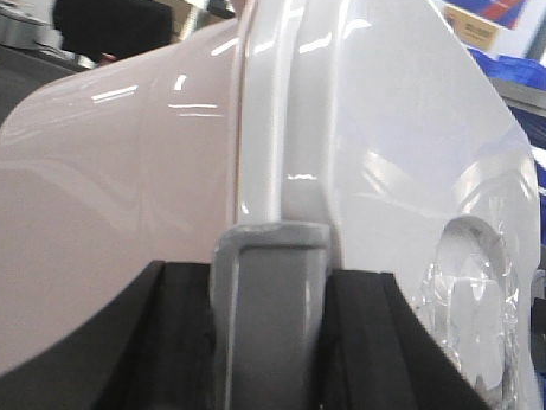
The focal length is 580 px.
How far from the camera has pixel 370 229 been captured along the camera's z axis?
0.148 m

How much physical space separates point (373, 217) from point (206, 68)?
72mm

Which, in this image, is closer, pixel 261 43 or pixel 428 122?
pixel 261 43

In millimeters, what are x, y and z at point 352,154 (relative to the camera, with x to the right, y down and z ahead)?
(20, -12, 145)

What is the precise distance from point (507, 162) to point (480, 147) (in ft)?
0.092

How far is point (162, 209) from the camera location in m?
0.184

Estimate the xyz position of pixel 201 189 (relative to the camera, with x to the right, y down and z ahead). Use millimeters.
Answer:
(-21, -5, 171)

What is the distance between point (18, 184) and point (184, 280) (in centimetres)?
16.8

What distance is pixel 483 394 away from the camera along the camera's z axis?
0.228 metres

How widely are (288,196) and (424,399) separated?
5.8cm

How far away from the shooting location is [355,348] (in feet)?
0.295

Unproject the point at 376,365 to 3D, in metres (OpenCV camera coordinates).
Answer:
(0.015, 0.023, 0.086)

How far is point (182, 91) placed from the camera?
0.184 meters

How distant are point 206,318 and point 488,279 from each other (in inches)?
6.00

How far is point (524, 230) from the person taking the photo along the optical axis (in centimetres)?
25.9

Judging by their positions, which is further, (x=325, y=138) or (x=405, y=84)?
(x=405, y=84)

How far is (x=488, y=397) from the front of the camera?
0.233 meters

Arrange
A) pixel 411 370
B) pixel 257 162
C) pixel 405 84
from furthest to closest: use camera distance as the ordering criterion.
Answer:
pixel 405 84 → pixel 257 162 → pixel 411 370

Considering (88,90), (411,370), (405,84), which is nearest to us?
(411,370)

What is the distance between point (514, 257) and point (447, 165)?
0.071m

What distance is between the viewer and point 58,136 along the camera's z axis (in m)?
0.234

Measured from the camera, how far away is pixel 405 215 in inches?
6.54

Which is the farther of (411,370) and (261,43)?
(261,43)
